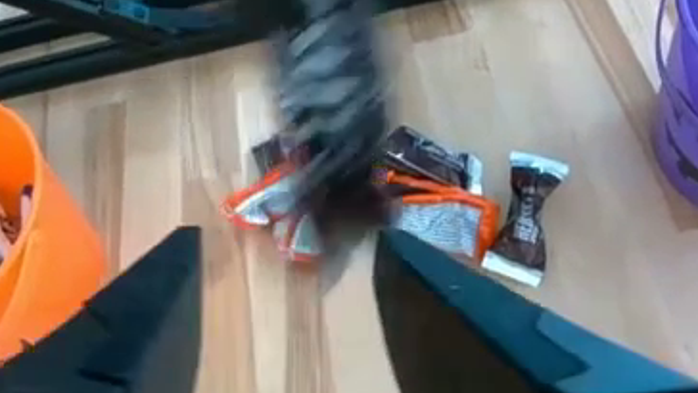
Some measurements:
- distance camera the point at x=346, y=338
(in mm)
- Depth: 363 millimeters.
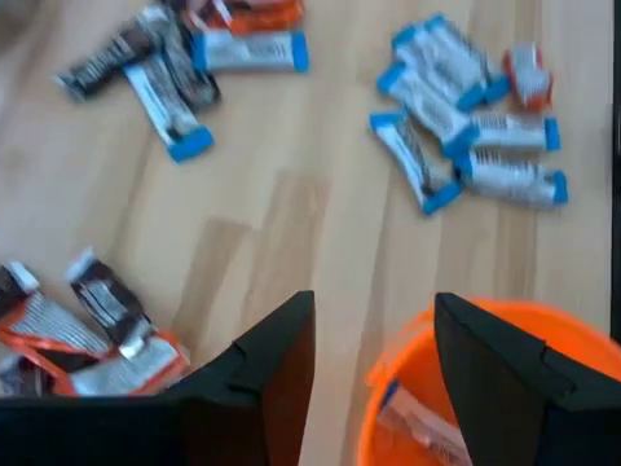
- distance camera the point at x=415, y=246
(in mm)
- Depth: 317 millimeters.
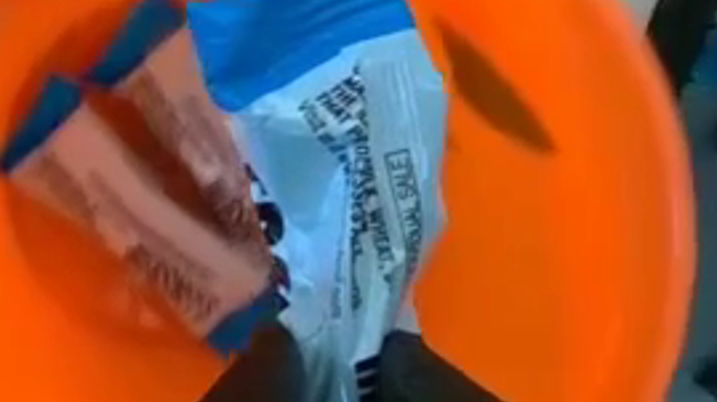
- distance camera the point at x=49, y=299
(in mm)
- Depth: 227 millimeters.
